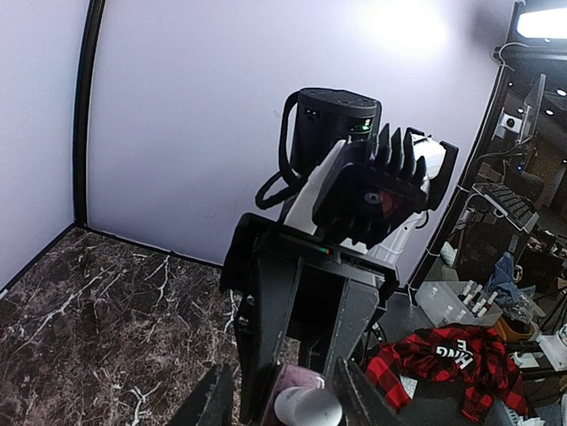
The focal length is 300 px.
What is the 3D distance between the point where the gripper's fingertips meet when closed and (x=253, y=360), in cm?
3.4

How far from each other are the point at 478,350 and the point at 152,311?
0.776 m

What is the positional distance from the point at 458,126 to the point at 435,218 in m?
0.257

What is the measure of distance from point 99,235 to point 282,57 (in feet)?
2.107

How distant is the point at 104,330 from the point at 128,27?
673 millimetres

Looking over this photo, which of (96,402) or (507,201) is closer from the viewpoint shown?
(96,402)

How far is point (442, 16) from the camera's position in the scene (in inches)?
20.73

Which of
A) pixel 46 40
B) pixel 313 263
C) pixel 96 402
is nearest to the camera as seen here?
pixel 313 263

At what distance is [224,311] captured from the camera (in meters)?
0.631

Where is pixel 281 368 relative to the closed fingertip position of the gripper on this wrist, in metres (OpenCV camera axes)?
(0.000, 0.009, 0.022)

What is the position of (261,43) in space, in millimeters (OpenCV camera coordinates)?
(-32, -370, 592)

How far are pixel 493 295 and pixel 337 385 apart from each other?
100.5 cm

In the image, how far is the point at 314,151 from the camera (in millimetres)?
210

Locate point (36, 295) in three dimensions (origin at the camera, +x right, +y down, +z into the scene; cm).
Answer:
(-50.3, 16.9, 48.6)

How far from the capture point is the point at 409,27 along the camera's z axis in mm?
549

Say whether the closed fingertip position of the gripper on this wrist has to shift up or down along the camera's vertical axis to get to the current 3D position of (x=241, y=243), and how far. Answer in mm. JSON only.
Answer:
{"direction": "up", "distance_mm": 37}

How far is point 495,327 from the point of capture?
41.41 inches

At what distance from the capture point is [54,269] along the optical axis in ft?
1.856

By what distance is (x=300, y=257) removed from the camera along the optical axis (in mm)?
161

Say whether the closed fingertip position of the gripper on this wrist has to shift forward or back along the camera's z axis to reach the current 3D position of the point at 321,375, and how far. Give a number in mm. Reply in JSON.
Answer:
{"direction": "forward", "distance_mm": 23}

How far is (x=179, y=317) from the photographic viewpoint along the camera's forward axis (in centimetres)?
57.7

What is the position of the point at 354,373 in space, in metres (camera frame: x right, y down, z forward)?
(0.023, 0.047, 0.080)

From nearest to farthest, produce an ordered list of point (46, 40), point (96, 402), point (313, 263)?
point (313, 263), point (96, 402), point (46, 40)

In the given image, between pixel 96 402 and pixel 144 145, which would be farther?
pixel 144 145

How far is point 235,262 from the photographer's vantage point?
0.185 m

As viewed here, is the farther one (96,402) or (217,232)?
(217,232)

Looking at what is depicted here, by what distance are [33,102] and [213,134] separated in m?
0.431
